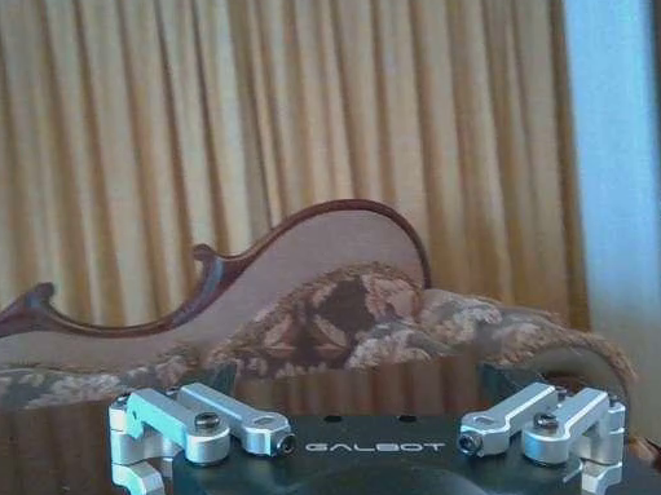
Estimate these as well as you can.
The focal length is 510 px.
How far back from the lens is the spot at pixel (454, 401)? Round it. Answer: 0.5 m
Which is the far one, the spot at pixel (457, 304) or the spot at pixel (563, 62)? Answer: the spot at pixel (563, 62)
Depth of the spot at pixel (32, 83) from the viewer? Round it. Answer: 2.2 m
